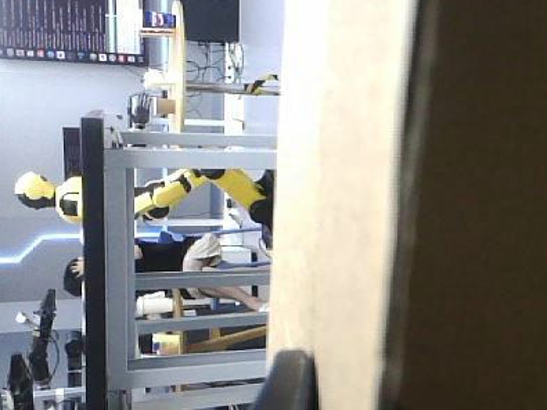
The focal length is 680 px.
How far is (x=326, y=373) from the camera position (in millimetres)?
101

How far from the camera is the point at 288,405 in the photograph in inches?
3.73

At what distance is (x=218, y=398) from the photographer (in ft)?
2.089

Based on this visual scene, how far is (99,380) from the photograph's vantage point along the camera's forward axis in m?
0.615

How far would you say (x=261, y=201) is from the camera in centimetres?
77.1
